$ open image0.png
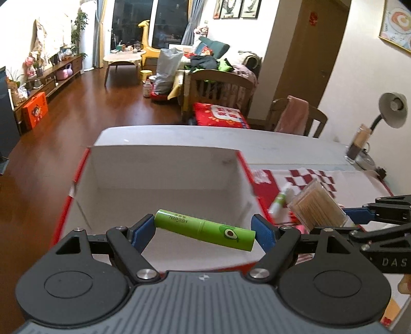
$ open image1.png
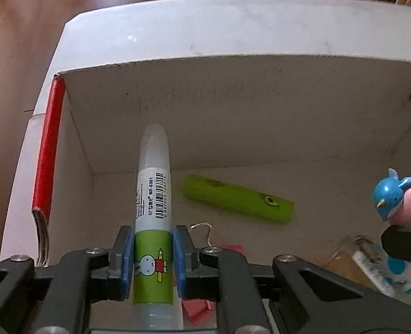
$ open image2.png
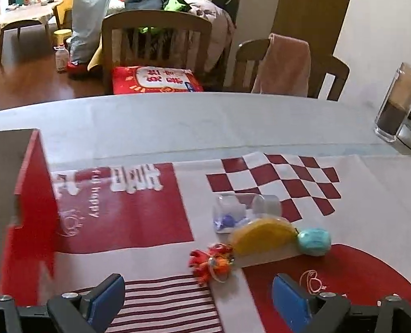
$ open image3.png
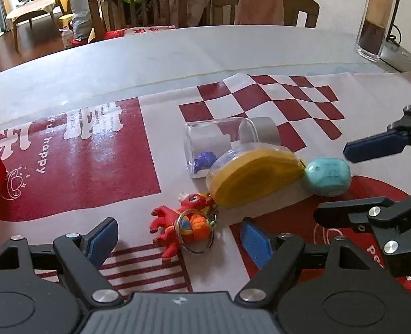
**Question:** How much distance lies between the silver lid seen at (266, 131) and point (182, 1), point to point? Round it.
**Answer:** 1.1 m

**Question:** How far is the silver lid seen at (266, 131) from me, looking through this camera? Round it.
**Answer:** 0.2 m

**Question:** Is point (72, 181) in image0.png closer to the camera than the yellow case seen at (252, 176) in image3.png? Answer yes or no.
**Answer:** no

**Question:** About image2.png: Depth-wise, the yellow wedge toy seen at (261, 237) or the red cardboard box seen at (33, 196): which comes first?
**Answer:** the red cardboard box

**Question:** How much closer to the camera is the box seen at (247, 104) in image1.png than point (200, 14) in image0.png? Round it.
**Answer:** 3.2 m

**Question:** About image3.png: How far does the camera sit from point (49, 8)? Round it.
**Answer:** 2.0 m

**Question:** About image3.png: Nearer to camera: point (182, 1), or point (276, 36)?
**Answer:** point (276, 36)

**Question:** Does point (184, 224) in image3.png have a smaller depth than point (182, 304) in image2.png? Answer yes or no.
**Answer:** yes

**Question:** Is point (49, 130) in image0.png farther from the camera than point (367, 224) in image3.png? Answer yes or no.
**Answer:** yes

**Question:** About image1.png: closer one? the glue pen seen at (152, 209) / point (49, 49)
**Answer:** the glue pen seen at (152, 209)

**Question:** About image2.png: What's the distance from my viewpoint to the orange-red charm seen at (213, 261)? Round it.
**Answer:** 0.3 m

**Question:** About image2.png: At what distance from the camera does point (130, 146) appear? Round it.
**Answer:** 0.4 m

